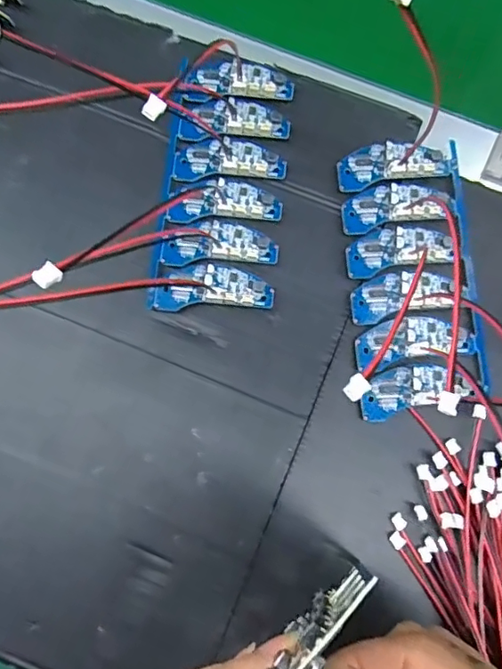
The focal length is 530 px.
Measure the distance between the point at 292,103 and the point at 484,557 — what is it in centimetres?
27.4

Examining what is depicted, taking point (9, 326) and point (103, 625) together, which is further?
point (9, 326)

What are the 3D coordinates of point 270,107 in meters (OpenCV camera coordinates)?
(0.012, -0.137, 0.322)

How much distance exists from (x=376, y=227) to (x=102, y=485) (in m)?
0.206

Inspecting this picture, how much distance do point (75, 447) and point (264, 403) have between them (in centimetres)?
10.4

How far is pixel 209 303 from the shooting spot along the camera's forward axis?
29.7cm

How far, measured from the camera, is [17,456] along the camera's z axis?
0.935 feet

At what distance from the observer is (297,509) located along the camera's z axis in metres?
0.278

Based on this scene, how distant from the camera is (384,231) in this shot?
0.301 metres

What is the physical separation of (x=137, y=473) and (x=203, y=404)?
5.0cm

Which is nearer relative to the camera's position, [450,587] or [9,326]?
[450,587]

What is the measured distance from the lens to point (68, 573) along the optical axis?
26.9cm

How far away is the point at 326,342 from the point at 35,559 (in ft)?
0.619

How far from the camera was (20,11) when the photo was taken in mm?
337

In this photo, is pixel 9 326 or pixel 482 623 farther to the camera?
pixel 9 326

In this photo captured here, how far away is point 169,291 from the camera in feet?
0.965

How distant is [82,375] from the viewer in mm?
291

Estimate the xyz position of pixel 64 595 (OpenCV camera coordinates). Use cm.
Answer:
(-9.3, 13.1, 26.6)

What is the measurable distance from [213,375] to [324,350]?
0.063 meters

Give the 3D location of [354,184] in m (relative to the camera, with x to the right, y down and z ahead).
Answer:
(0.060, -0.087, 0.308)

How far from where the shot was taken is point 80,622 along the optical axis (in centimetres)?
26.4
